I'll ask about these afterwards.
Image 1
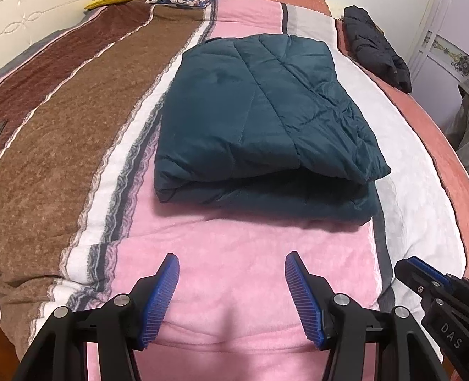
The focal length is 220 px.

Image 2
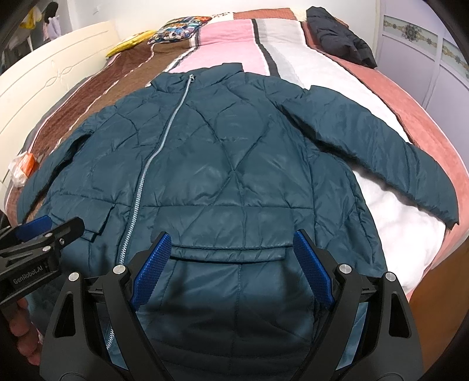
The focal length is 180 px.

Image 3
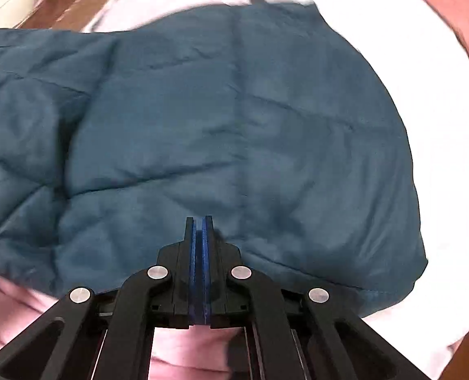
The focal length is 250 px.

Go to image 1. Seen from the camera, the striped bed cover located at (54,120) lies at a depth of 29.2cm.
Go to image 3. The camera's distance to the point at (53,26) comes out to 53.7cm.
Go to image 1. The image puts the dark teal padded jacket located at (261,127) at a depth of 18.8cm.
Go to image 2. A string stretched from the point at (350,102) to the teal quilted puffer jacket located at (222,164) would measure 27.0cm.
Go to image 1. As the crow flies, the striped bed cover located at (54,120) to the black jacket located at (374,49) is 127.0cm.
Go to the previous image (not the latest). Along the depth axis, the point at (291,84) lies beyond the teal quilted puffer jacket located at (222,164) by 12.0cm.
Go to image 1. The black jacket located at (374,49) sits 75.6cm from the camera.
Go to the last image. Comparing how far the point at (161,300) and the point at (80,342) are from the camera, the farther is the point at (161,300).
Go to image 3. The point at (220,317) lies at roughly 6.9cm from the camera.
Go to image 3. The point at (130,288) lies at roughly 6.9cm from the camera.
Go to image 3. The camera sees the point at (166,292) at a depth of 7.5cm.
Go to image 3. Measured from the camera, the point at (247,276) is 8.1cm away.
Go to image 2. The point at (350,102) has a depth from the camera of 25.1cm.
